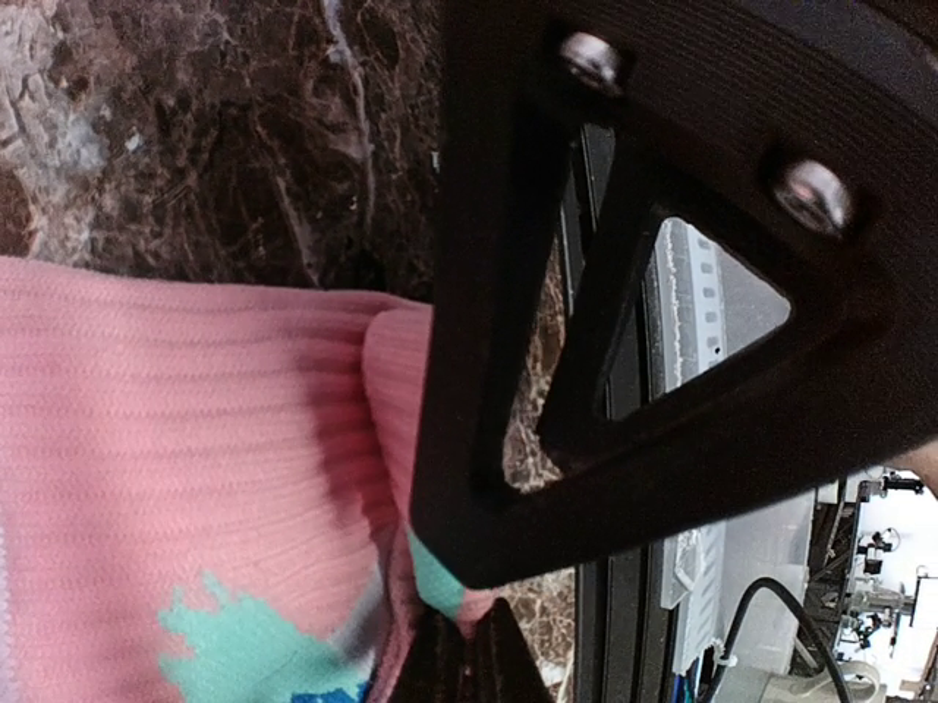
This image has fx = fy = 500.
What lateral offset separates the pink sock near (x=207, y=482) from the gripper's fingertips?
left by 1.5 in
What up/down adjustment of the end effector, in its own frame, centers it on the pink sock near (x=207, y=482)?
up by 1.8 in
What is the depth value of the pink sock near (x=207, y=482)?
2.5 in
